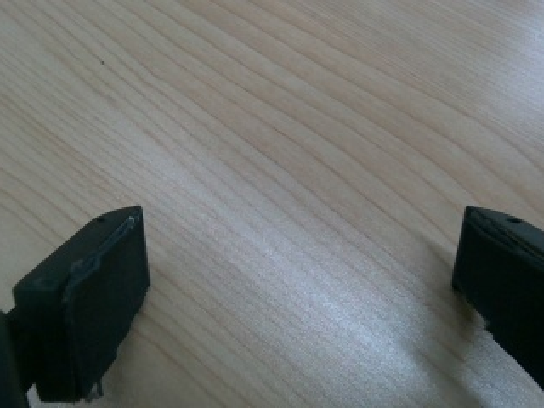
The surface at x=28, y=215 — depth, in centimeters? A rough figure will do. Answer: The surface at x=28, y=215 sits about 11cm away.
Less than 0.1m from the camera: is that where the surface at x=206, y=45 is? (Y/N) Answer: N
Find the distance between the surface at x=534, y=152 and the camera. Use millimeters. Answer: Close to 122mm.
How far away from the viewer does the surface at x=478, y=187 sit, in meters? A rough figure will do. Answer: 0.12m or so.
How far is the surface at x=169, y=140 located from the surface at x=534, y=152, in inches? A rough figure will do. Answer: About 5in, straight-line.
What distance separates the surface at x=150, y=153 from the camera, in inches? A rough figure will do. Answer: 5in from the camera.
